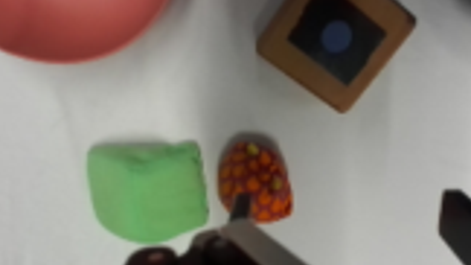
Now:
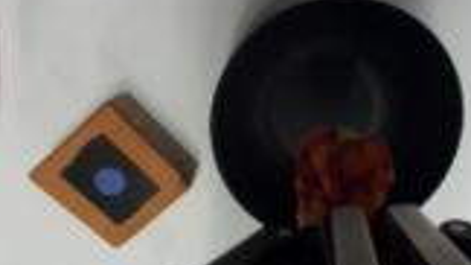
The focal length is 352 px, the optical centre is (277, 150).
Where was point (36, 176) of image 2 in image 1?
[263, 47]
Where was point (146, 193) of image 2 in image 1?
[373, 42]
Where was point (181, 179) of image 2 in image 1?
[407, 18]
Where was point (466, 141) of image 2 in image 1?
out of view
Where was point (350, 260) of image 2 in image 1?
on the gripper
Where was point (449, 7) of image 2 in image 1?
out of view
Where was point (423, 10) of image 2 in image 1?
out of view
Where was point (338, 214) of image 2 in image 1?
on the gripper
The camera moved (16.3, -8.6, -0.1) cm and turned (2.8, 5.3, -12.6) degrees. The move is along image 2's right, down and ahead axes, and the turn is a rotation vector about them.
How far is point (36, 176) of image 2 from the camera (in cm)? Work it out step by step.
In image 1: (263, 47)
Lens distortion: small
Without the rotation = (263, 47) rotated by (-2.8, -5.3, 12.6) degrees = (252, 61)
Disparity in x = 252 - 36 = 216 px
Pixels from centre = 252 - 277 = -25 px
Depth = (focal length * move right - pixels from centre * move ahead) / disparity = (352 * 16.3 - (-25) * (-0.1)) / 216 = (5737.6 - 2.5) / 216 = 5735.1 / 216 = 26.6 cm
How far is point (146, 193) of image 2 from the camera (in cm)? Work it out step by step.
In image 1: (373, 42)
Lens distortion: small
Without the rotation = (373, 42) rotated by (-2.8, -5.3, 12.6) degrees = (357, 82)
Disparity in x = 357 - 146 = 211 px
Pixels from centre = 357 - 277 = 80 px
Depth = (focal length * move right - pixels from centre * move ahead) / disparity = (352 * 16.3 - 80 * (-0.1)) / 211 = (5737.6 - (-8)) / 211 = 5745.6 / 211 = 27.2 cm
